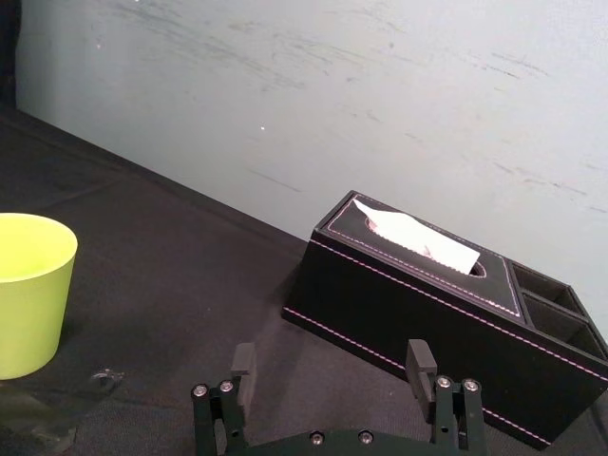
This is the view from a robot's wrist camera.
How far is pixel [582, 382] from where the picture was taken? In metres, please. That's 0.264 metres.
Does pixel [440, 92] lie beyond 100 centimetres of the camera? No
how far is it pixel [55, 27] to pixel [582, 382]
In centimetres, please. approx 105.2 centimetres
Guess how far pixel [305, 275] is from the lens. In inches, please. Estimated at 12.4 inches.
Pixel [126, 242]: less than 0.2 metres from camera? No
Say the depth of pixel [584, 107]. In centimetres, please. It's about 53.9 centimetres away.
